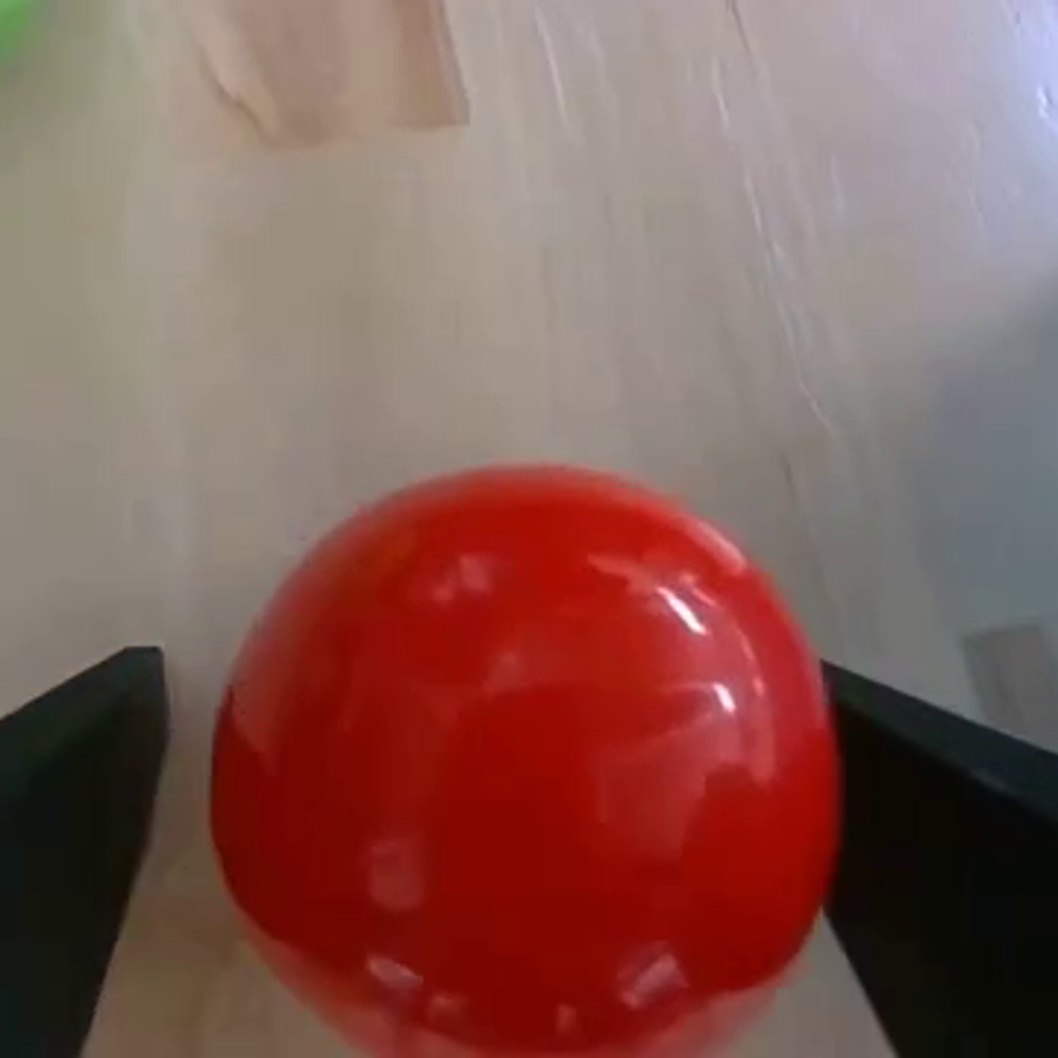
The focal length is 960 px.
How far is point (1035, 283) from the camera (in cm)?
12.6
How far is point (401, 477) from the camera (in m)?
0.118
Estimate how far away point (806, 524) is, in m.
0.117
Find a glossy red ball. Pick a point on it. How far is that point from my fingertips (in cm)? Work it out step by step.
Where the fingertips would meet: at (485, 691), depth ≈ 10.9 cm
Glossy red ball: at (524, 747), depth ≈ 6.7 cm
Ahead = object depth - fingertip depth = 6.7 - 10.9 = -4.2 cm
Right of the fingertips ≈ -0.1 cm
Down from the fingertips ≈ -0.3 cm
Total distance = √(ahead² + right² + down²) = √((-4.2)² + (-0.1)² + (-0.3)²) = 4.2 cm
